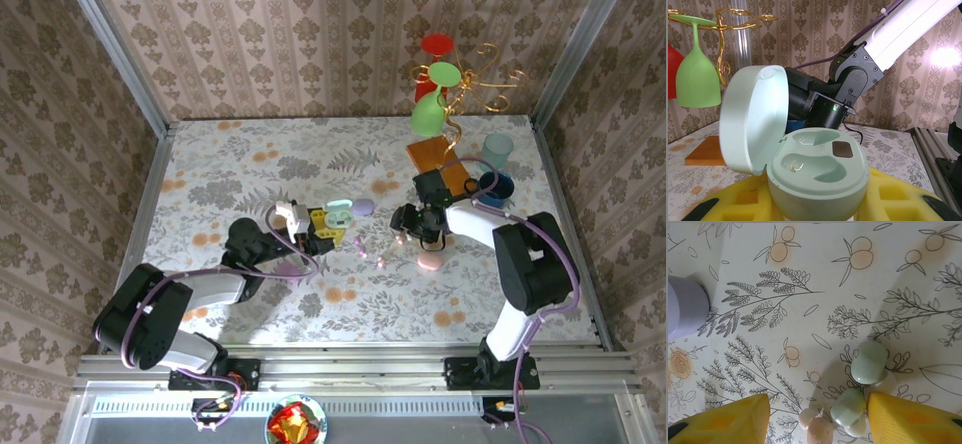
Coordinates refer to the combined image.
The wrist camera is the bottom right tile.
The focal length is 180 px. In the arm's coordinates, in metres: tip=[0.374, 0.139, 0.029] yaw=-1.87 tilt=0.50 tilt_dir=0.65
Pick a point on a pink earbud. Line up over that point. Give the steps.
Pink earbud: at (820, 431)
Where the gripper would land: (829, 389)
Offset right in the picture ≈ -0.002 m
Offset up in the picture ≈ -0.023 m
Picture right, in the arm's axes = (cos(yaw), sin(yaw)) = (cos(-1.87), sin(-1.87)) = (-0.295, -0.956)
Picture up, in the arm's axes = (-sin(yaw), cos(yaw)) = (0.956, -0.295)
Move = offset right × picture right + offset up × picture up = -0.002 × (-0.295, -0.956) + (-0.023) × (0.956, -0.295) = (-0.021, 0.009) m
Target = tip + move = (0.374, 0.139) + (-0.021, 0.009) = (0.353, 0.148) m
Distance to move = √((-0.021)² + 0.009²) = 0.023 m
Lined up before moving (within 0.02 m)? 0.023 ≥ 0.02, so no
